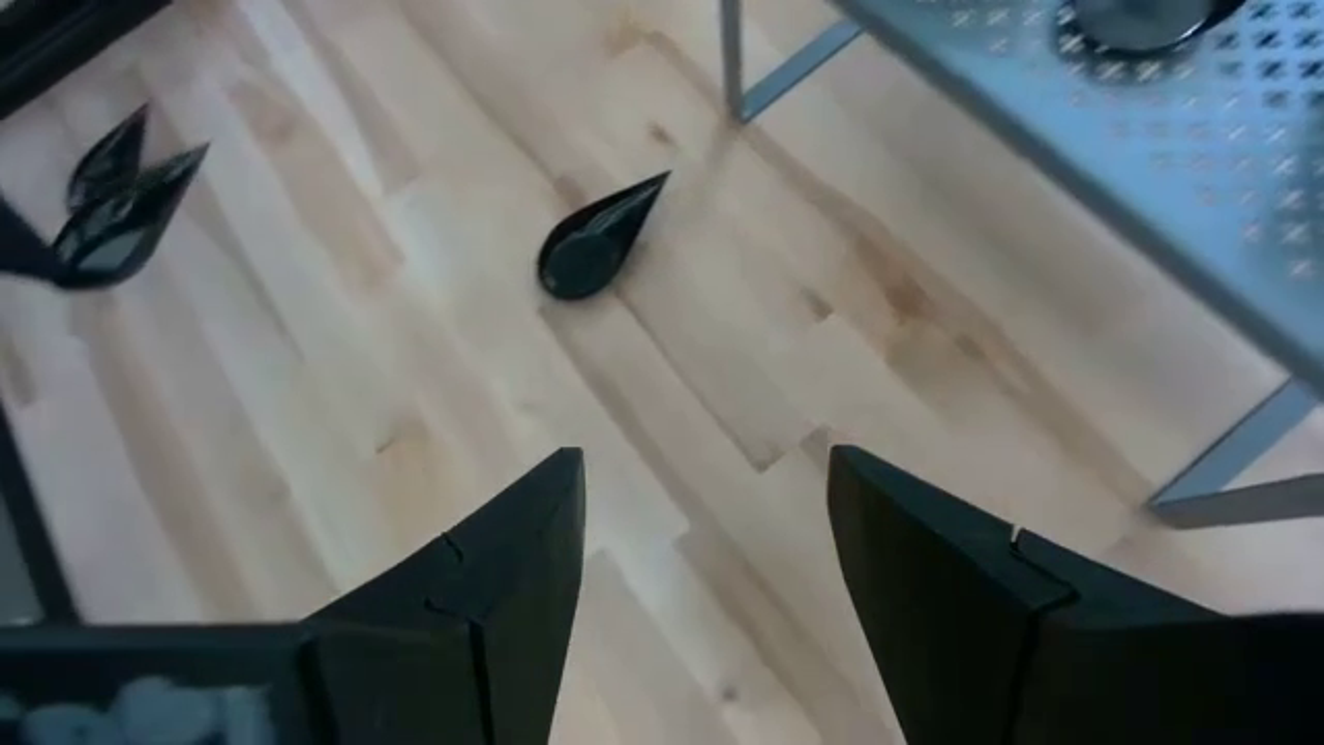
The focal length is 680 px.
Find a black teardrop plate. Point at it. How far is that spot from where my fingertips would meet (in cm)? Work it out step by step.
Where the fingertips would meet: pixel (723, 481), depth: about 10.9 cm
Black teardrop plate: pixel (590, 241), depth: about 39.0 cm
Forward = object depth - fingertip depth = 39.0 - 10.9 = 28.1 cm
Right of the fingertips: about -5.0 cm
Down from the fingertips: about -9.1 cm
Total distance = sqrt(forward^2 + right^2 + down^2) = sqrt(28.1^2 + (-5.0)^2 + (-9.1)^2) = 30.0 cm
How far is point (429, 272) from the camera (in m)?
0.417
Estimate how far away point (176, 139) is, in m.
0.482
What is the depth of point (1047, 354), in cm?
34.4
